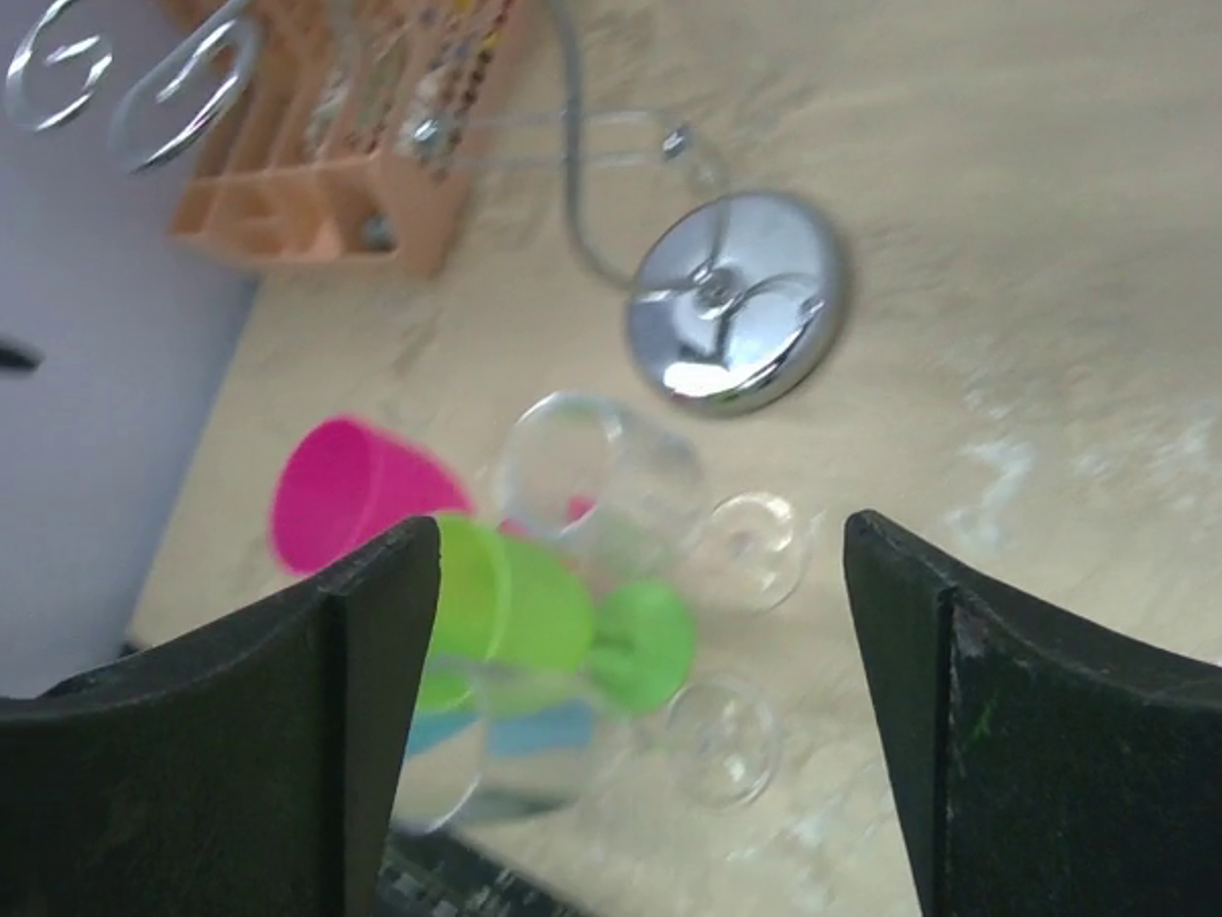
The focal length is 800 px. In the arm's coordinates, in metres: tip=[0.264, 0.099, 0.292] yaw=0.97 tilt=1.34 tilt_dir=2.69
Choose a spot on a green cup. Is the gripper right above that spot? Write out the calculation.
Green cup: at (513, 606)
Spot straight below the gripper: (973, 674)
Gap right in the picture ≈ -0.141 m
Gap up in the picture ≈ 0.021 m
Picture right, in the arm's axes = (cos(yaw), sin(yaw)) = (cos(0.97), sin(0.97)) = (0.565, 0.825)
Picture up, in the arm's axes = (-sin(yaw), cos(yaw)) = (-0.825, 0.565)
Move = gap right × picture right + gap up × picture up = -0.141 × (0.565, 0.825) + 0.021 × (-0.825, 0.565) = (-0.097, -0.104) m
Goal = tip + move = (0.264, 0.099) + (-0.097, -0.104) = (0.167, -0.005) m
Distance to move = √((-0.097)² + (-0.104)²) = 0.142 m
Lined up (within 0.02 m)? 0.142 ≥ 0.02, so no
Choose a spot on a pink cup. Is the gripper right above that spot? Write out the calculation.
Pink cup: at (318, 511)
Spot straight below the gripper: (973, 674)
Gap right in the picture ≈ -0.299 m
Gap up in the picture ≈ 0.092 m
Picture right, in the arm's axes = (cos(yaw), sin(yaw)) = (cos(0.97), sin(0.97)) = (0.565, 0.825)
Picture up, in the arm's axes = (-sin(yaw), cos(yaw)) = (-0.825, 0.565)
Move = gap right × picture right + gap up × picture up = -0.299 × (0.565, 0.825) + 0.092 × (-0.825, 0.565) = (-0.245, -0.195) m
Goal = tip + move = (0.264, 0.099) + (-0.245, -0.195) = (0.019, -0.096) m
Distance to move = √((-0.245)² + (-0.195)²) = 0.313 m
Lined up (within 0.02 m)? 0.313 ≥ 0.02, so no
